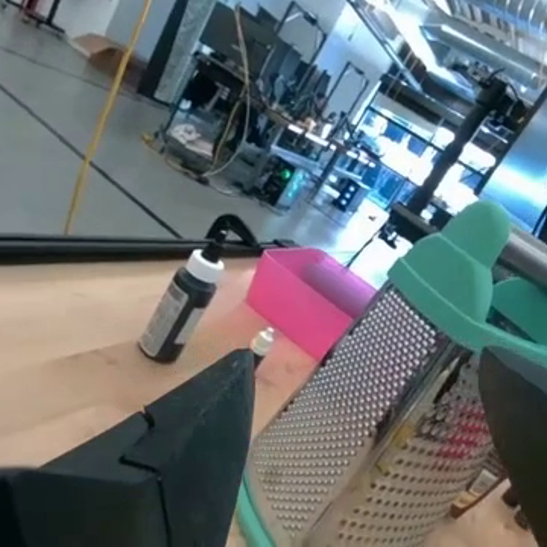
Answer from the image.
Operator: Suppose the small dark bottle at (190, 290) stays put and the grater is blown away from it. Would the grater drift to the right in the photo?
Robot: yes
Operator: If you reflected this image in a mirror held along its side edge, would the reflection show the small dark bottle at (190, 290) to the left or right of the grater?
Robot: right
